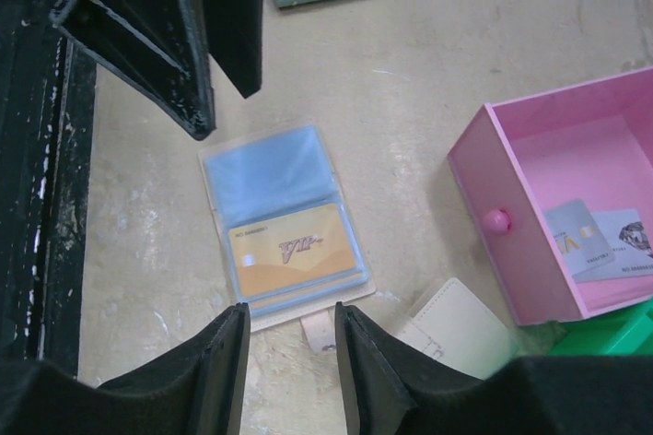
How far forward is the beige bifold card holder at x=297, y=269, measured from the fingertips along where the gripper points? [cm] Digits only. 11.1
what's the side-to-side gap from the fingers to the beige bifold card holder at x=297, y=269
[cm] right by 0.4
